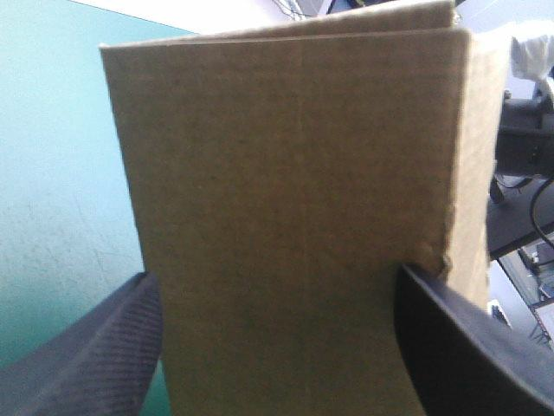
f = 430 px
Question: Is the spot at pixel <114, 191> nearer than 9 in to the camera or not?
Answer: no

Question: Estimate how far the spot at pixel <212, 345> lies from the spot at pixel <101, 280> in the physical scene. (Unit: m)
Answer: ~0.305 m

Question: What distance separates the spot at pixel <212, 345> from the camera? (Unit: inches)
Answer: ~5.9 in

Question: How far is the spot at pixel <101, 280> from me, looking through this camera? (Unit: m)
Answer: ~0.417 m

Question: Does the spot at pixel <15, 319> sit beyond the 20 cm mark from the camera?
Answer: yes

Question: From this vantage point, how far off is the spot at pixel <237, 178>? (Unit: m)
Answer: ~0.123 m

